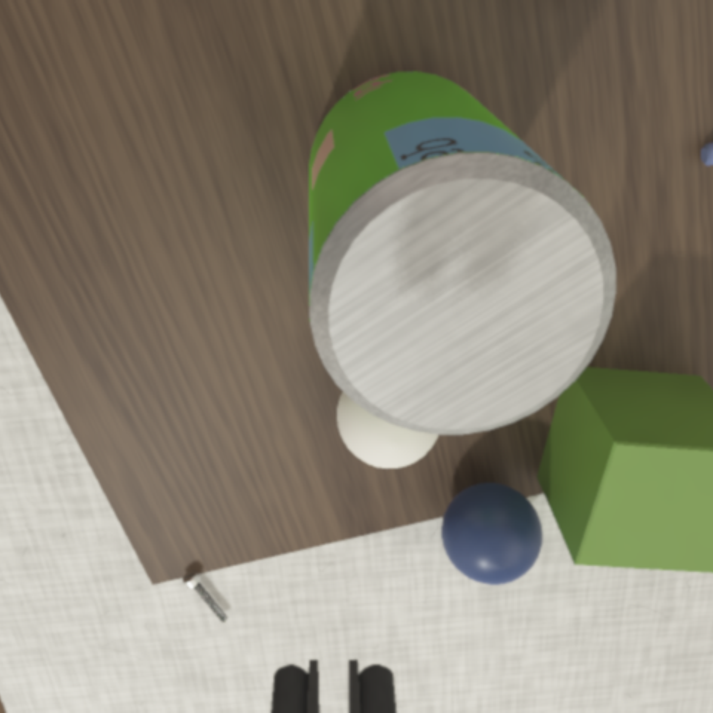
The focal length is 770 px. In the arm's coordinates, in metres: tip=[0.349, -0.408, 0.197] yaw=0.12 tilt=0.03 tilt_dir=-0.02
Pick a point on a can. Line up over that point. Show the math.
Can: pixel (447, 260)
Going straight down, the gripper lands at: (320, 290)
Error right in the picture: about 0.025 m
Error up in the picture: about 0.057 m
Picture right, in the arm's axes = (cos(yaw), sin(yaw)) = (cos(0.12), sin(0.12)) = (0.993, 0.120)
Picture up, in the arm's axes = (-sin(yaw), cos(yaw)) = (-0.120, 0.993)
Move = error right * picture right + error up * picture up = 0.025 * (0.993, 0.120) + 0.057 * (-0.120, 0.993) = (0.018, 0.060) m
Target = tip + move = (0.349, -0.408) + (0.018, 0.060) = (0.367, -0.348) m
Distance to move = sqrt(0.018^2 + 0.060^2) = 0.063 m
Lined up already (within 0.02 m)? 0.063 >= 0.02, so no
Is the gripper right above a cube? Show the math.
Cube: pixel (648, 471)
Going straight down, the gripper lands at: (320, 290)
Error right in the picture: about 0.111 m
Error up in the picture: about -0.047 m
Picture right, in the arm's axes = (cos(yaw), sin(yaw)) = (cos(0.12), sin(0.12)) = (0.993, 0.120)
Picture up, in the arm's axes = (-sin(yaw), cos(yaw)) = (-0.120, 0.993)
Move = error right * picture right + error up * picture up = 0.111 * (0.993, 0.120) + (-0.047) * (-0.120, 0.993) = (0.116, -0.033) m
Target = tip + move = (0.349, -0.408) + (0.116, -0.033) = (0.465, -0.441) m
Distance to move = sqrt(0.116^2 + (-0.033)^2) = 0.121 m
Lined up (within 0.02 m)? 0.121 >= 0.02, so no
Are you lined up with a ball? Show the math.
Ball: pixel (379, 437)
Going straight down, the gripper lands at: (320, 290)
Error right in the picture: about 0.020 m
Error up in the picture: about -0.041 m
Picture right, in the arm's axes = (cos(yaw), sin(yaw)) = (cos(0.12), sin(0.12)) = (0.993, 0.120)
Picture up, in the arm's axes = (-sin(yaw), cos(yaw)) = (-0.120, 0.993)
Move = error right * picture right + error up * picture up = 0.020 * (0.993, 0.120) + (-0.041) * (-0.120, 0.993) = (0.025, -0.038) m
Target = tip + move = (0.349, -0.408) + (0.025, -0.038) = (0.374, -0.446) m
Distance to move = sqrt(0.025^2 + (-0.038)^2) = 0.045 m
Lined up (within 0.02 m)? 0.045 >= 0.02, so no
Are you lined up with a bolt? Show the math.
Bolt: pixel (193, 583)
Going straight down, the gripper lands at: (320, 290)
Error right in the picture: about -0.060 m
Error up in the picture: about -0.139 m
Picture right, in the arm's axes = (cos(yaw), sin(yaw)) = (cos(0.12), sin(0.12)) = (0.993, 0.120)
Picture up, in the arm's axes = (-sin(yaw), cos(yaw)) = (-0.120, 0.993)
Move = error right * picture right + error up * picture up = -0.060 * (0.993, 0.120) + (-0.139) * (-0.120, 0.993) = (-0.043, -0.145) m
Target = tip + move = (0.349, -0.408) + (-0.043, -0.145) = (0.306, -0.553) m
Distance to move = sqrt((-0.043)^2 + (-0.145)^2) = 0.151 m
Lined up (within 0.02 m)? 0.151 >= 0.02, so no
